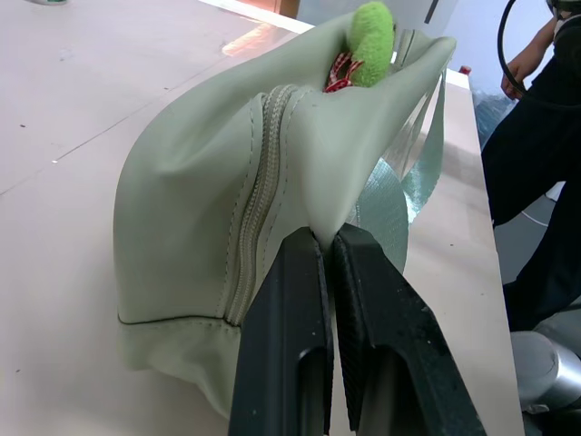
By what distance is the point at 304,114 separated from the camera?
0.096m

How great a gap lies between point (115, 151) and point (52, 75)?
0.516 feet

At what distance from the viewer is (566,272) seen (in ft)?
2.779

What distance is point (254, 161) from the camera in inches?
4.10

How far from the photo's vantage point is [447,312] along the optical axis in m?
0.266

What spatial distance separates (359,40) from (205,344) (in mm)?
142

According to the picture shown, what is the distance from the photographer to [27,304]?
0.198 m

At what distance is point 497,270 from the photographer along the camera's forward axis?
1.029 feet

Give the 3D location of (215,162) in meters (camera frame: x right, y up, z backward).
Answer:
(-0.023, 0.016, -0.106)

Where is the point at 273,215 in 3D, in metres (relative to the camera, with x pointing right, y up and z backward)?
(-0.007, 0.000, -0.110)

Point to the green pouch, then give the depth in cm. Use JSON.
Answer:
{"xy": [209, 227], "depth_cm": 11.6}

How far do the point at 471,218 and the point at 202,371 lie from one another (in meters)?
0.318

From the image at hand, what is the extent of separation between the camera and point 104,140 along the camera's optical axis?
0.320 metres

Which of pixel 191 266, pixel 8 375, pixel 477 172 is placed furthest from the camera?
pixel 477 172

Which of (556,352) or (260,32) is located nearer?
(556,352)

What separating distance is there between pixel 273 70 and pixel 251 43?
0.537 metres

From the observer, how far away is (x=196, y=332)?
132mm

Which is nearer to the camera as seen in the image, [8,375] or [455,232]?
[8,375]
